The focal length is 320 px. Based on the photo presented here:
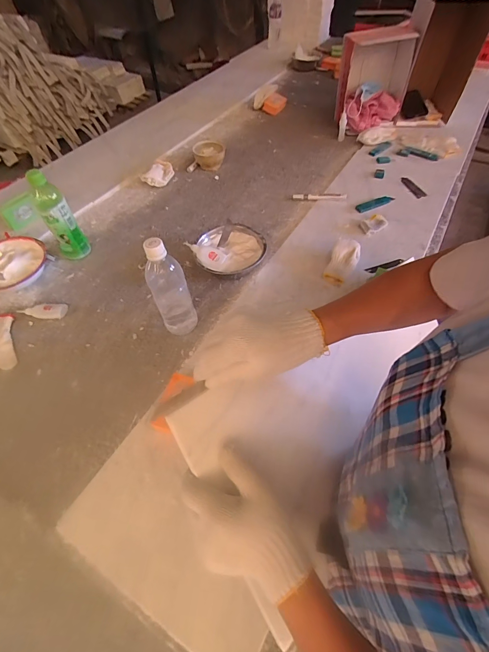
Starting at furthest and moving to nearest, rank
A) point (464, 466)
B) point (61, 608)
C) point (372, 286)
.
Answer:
point (61, 608) > point (372, 286) > point (464, 466)

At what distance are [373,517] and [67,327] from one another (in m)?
0.64

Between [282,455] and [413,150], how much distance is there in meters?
1.06

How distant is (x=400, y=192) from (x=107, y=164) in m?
0.93

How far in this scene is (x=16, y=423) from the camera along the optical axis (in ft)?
1.74

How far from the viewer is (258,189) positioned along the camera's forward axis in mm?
923

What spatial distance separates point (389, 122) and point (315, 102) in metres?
0.41

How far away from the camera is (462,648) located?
6.19 inches

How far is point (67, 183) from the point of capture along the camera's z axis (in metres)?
0.97

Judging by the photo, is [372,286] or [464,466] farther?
[372,286]

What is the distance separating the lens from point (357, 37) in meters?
0.96

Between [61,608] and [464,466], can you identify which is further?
[61,608]

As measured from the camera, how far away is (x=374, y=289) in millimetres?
378

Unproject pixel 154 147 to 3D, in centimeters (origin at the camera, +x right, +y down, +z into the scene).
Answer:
(-33.6, -66.5, 119.0)

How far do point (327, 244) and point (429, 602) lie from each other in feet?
2.30

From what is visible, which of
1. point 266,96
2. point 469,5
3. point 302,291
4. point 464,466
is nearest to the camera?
point 464,466

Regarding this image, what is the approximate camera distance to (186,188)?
941mm

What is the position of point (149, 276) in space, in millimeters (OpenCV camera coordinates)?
(-163, -86, 549)

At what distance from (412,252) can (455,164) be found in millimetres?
448

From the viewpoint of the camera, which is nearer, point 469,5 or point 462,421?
point 462,421

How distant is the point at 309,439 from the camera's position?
0.44 metres

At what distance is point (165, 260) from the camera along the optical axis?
0.53m

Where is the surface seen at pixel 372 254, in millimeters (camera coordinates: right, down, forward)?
(295, -164, 736)
